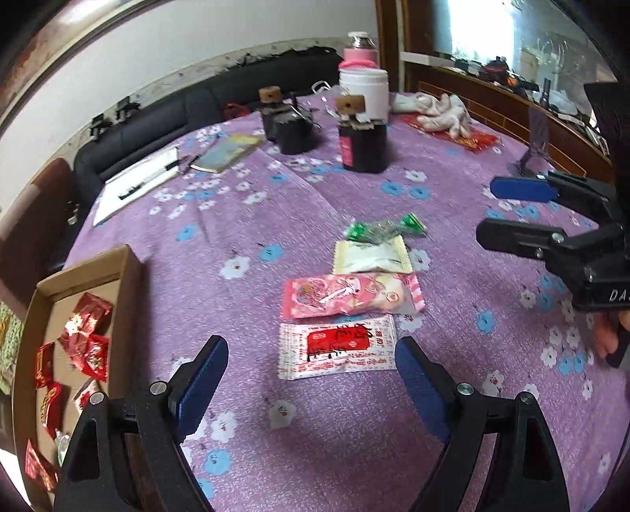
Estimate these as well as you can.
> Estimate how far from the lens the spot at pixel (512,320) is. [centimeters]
14.0
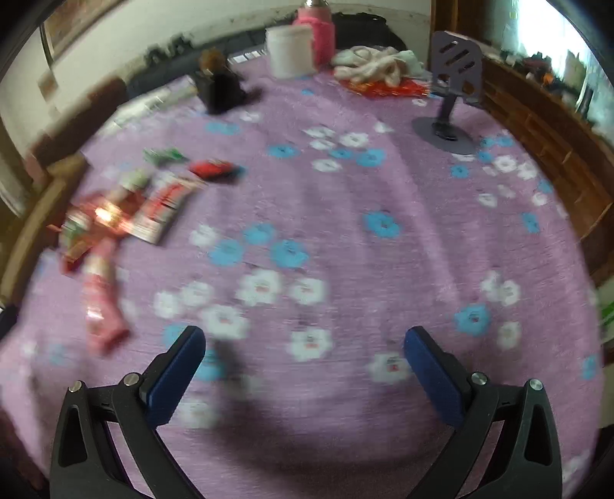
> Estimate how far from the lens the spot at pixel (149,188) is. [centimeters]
20.3
